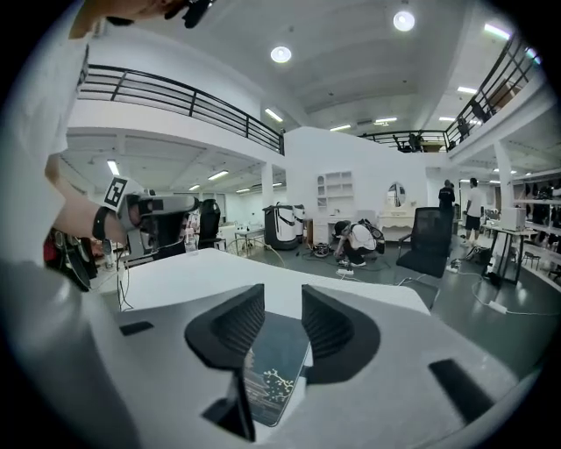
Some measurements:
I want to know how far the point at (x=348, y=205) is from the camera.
Estimated at 322.3 centimeters.
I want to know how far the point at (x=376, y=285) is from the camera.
Estimated at 35.3 centimeters.
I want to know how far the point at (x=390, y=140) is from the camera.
Estimated at 388.1 centimeters.
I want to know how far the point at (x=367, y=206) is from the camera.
Estimated at 297.6 centimeters.
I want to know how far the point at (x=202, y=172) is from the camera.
Estimated at 423.4 centimeters.
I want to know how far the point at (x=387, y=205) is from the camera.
Estimated at 272.0 centimeters.
